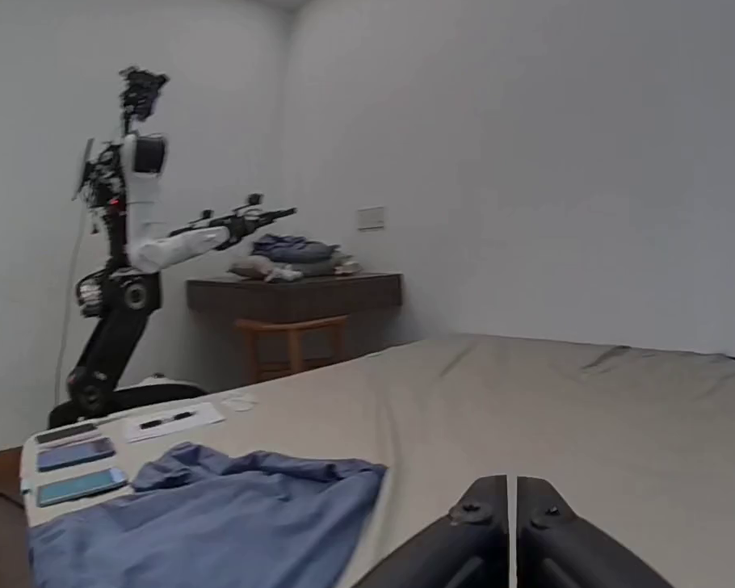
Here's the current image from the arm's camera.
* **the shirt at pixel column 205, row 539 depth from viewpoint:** 0.48 m
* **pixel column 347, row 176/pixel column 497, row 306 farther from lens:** Pixel column 347, row 176
